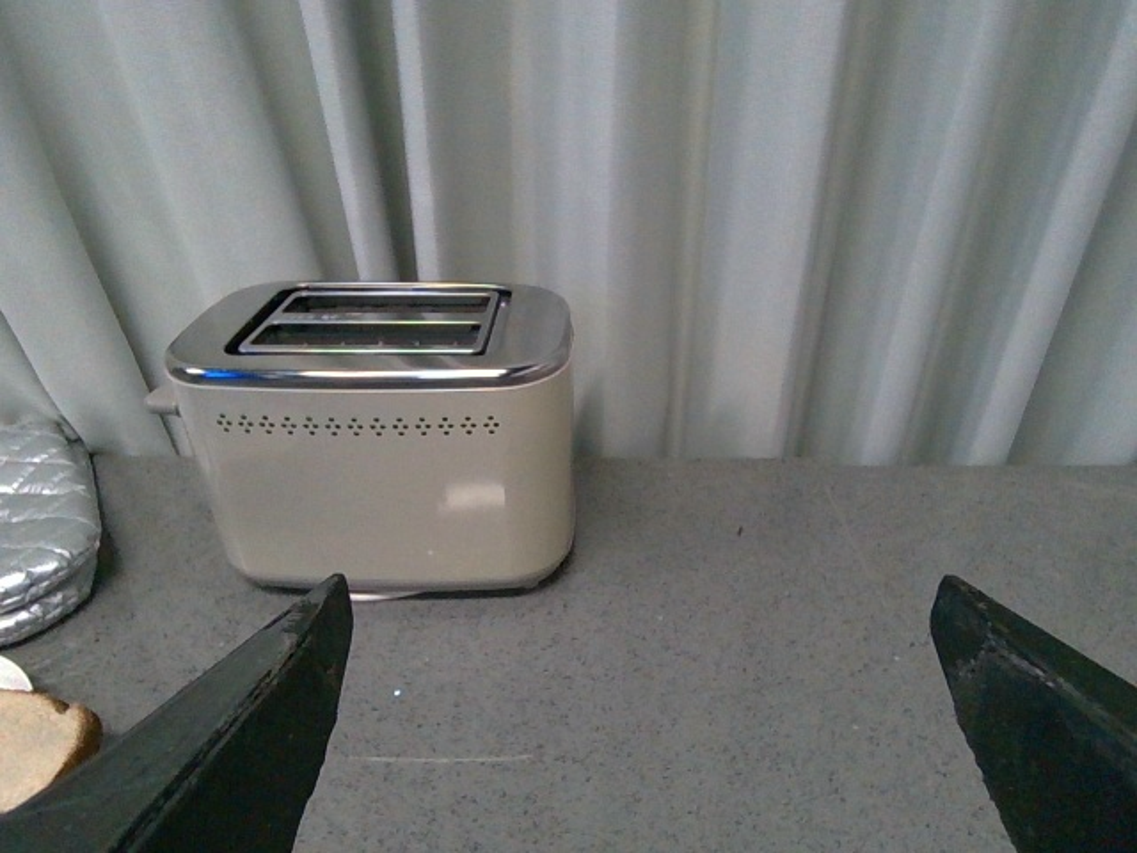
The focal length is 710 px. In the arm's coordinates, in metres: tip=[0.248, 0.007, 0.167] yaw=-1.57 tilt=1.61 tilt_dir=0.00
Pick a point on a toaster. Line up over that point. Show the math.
Toaster: at (381, 427)
Going straight down, the gripper lands: below the image
Offset right in the image ≈ -0.124 m
Offset up in the image ≈ 0.295 m
Image right, in the arm's axes = (cos(yaw), sin(yaw)) = (cos(-1.57), sin(-1.57)) = (0.001, -1.000)
Image up, in the arm's axes = (-sin(yaw), cos(yaw)) = (1.000, 0.001)
Move = offset right × image right + offset up × image up = -0.124 × (0.001, -1.000) + 0.295 × (1.000, 0.001) = (0.295, 0.124) m
New position = tip + move = (0.248, 0.007) + (0.295, 0.124) = (0.543, 0.131) m
Length of the move = √(0.295² + 0.124²) = 0.320 m
Lined up before moving (within 0.02 m)? 0.320 ≥ 0.02, so no
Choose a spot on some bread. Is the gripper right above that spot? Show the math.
Bread: at (48, 736)
Going straight down, the gripper lands: below the image
Offset right in the image ≈ -0.294 m
Offset up in the image ≈ 0.178 m
Image right, in the arm's axes = (cos(yaw), sin(yaw)) = (cos(-1.57), sin(-1.57)) = (0.001, -1.000)
Image up, in the arm's axes = (-sin(yaw), cos(yaw)) = (1.000, 0.001)
Move = offset right × image right + offset up × image up = -0.294 × (0.001, -1.000) + 0.178 × (1.000, 0.001) = (0.178, 0.294) m
New position = tip + move = (0.248, 0.007) + (0.178, 0.294) = (0.426, 0.301) m
Length of the move = √(0.178² + 0.294²) = 0.344 m
Lined up (within 0.02 m)? 0.344 ≥ 0.02, so no
